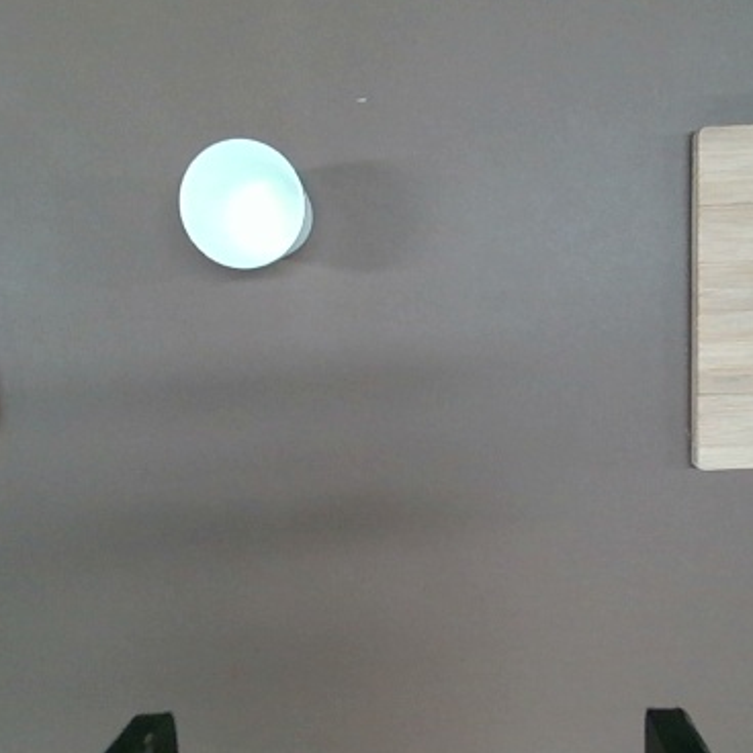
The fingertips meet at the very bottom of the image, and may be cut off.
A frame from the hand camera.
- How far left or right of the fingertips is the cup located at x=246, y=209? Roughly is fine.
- Close to 124 millimeters to the left.
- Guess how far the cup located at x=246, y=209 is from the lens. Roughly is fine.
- The camera is 502 millimeters from the cup located at x=246, y=209.
